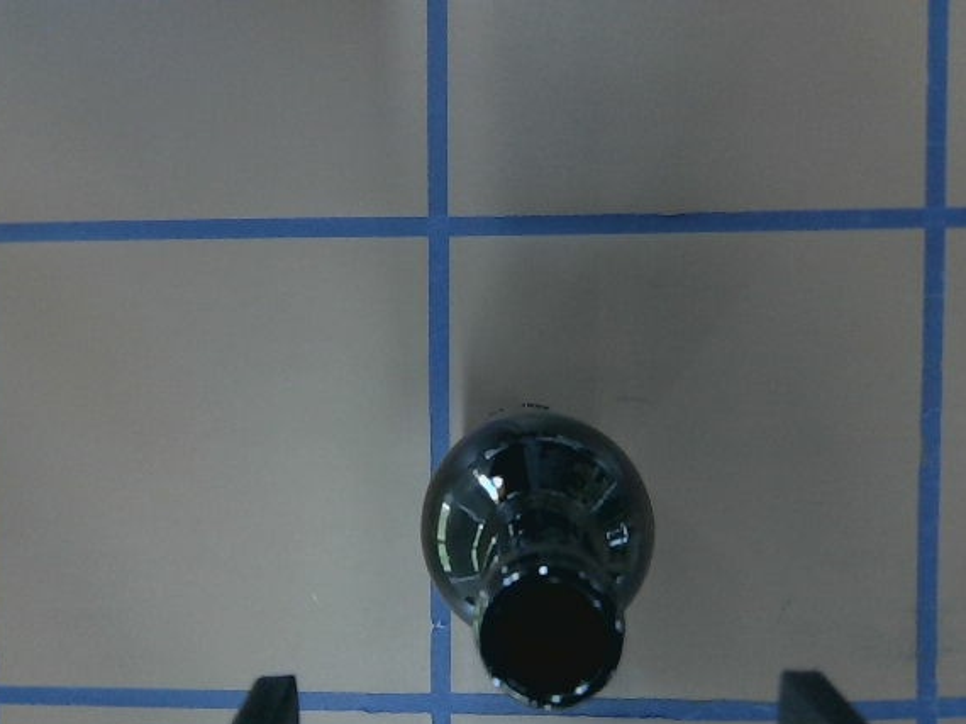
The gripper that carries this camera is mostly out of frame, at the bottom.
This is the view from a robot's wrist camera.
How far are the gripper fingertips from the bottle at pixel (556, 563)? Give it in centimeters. 3.3cm
